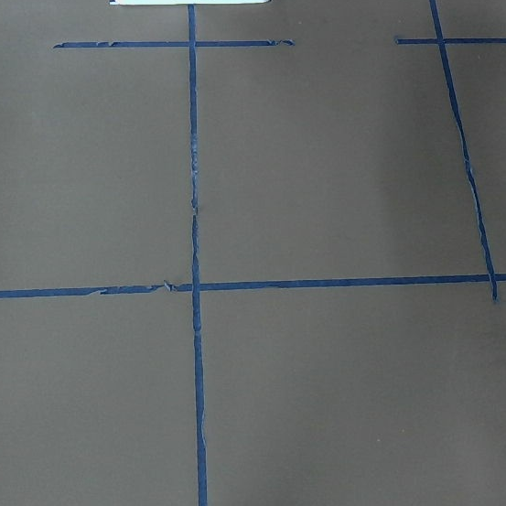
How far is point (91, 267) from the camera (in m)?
0.841
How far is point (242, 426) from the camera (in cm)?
76.4
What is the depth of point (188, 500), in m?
0.729
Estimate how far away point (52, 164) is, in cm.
89.7
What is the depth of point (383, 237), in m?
0.880
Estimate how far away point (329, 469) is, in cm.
75.0
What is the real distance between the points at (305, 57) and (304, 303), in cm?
40.3
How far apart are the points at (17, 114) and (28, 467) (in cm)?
48.7
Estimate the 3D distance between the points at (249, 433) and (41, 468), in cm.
24.6
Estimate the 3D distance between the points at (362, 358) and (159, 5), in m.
0.632
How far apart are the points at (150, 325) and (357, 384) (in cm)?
27.2
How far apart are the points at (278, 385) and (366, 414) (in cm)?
11.3
